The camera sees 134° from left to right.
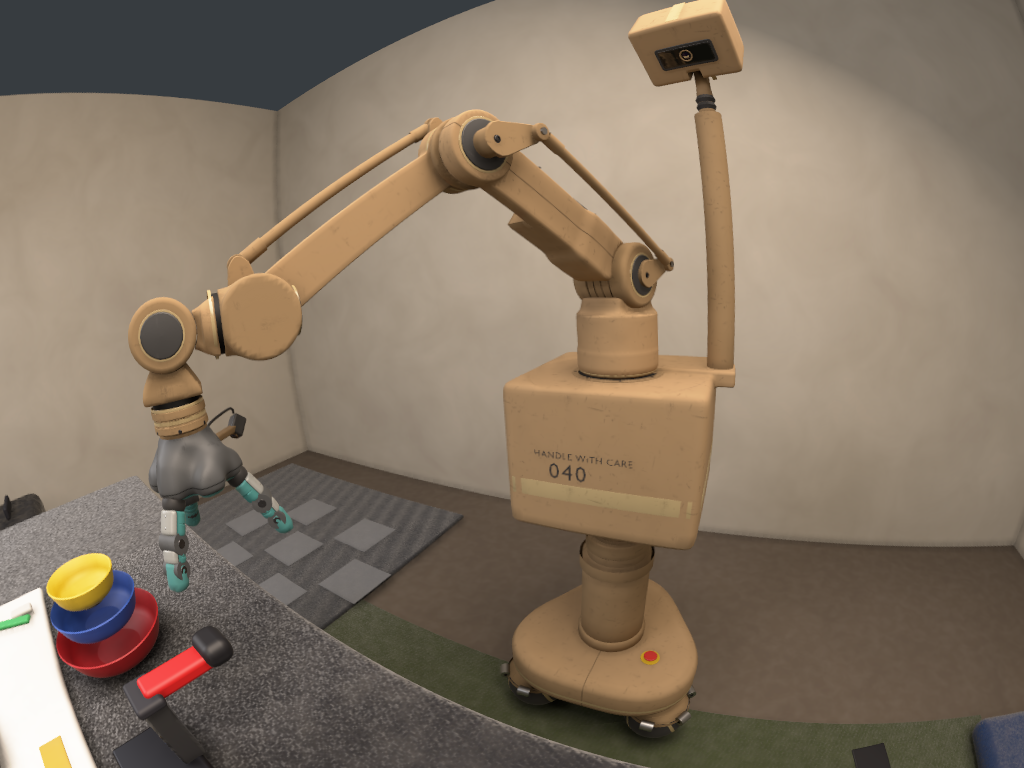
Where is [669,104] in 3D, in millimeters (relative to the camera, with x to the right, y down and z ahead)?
(626, -1110, 1417)

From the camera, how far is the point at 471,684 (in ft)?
3.581

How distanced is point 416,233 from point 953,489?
2.859 meters

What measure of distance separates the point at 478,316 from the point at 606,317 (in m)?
1.412

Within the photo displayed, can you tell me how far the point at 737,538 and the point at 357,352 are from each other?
2295mm

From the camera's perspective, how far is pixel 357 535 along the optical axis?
1900mm

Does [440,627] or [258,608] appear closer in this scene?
[258,608]

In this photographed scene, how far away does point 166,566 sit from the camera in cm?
29.5

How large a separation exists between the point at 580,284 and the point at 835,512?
5.318ft

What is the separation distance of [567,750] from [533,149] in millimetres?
1981

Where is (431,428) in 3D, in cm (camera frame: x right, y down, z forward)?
(-44.7, 24.7, 239.6)

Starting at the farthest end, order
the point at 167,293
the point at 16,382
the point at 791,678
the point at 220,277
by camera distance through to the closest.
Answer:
the point at 220,277 → the point at 167,293 → the point at 16,382 → the point at 791,678

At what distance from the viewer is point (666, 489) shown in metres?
0.671

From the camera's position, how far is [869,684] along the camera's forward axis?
2.544 feet

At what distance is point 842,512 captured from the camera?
144.8cm

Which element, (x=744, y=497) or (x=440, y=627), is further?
(x=744, y=497)

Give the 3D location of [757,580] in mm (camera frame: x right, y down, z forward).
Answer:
(949, 760, 1392)

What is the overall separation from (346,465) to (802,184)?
2977 millimetres

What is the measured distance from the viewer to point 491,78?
1.723 metres

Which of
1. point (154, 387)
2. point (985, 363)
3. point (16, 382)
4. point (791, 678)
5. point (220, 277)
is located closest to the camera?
point (154, 387)

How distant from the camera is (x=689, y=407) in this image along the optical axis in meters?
0.624

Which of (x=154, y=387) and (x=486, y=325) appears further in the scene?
(x=486, y=325)

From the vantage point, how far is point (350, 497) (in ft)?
7.519
